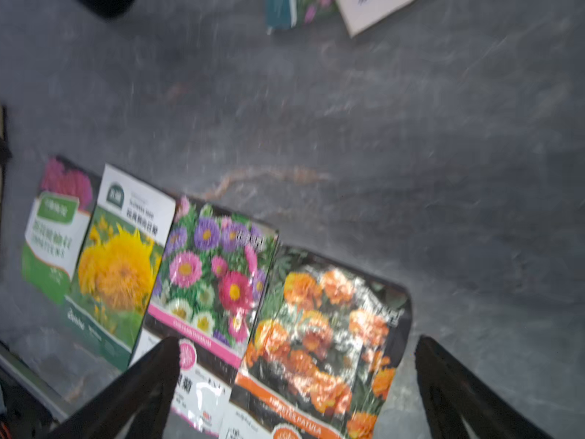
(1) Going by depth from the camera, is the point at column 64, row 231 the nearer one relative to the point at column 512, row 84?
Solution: No.
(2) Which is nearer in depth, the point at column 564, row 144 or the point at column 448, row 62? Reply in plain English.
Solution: When the point at column 564, row 144 and the point at column 448, row 62 are compared by distance to the camera, the closer is the point at column 564, row 144.
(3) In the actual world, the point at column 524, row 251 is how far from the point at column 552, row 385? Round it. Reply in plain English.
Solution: The point at column 552, row 385 lies at a distance from the point at column 524, row 251 of about 7 cm.
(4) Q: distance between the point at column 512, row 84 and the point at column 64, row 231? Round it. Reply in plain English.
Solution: The straight-line distance between the point at column 512, row 84 and the point at column 64, row 231 is 44 cm.
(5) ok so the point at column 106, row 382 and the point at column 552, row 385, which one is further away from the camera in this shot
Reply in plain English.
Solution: Of the point at column 106, row 382 and the point at column 552, row 385, the more remote from the camera is the point at column 106, row 382.
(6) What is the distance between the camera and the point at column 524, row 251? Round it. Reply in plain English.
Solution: From the viewpoint of this photo, the point at column 524, row 251 is 15 cm away.
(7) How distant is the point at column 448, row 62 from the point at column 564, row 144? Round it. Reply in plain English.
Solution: The vector from the point at column 564, row 144 to the point at column 448, row 62 has a length of 8 cm.
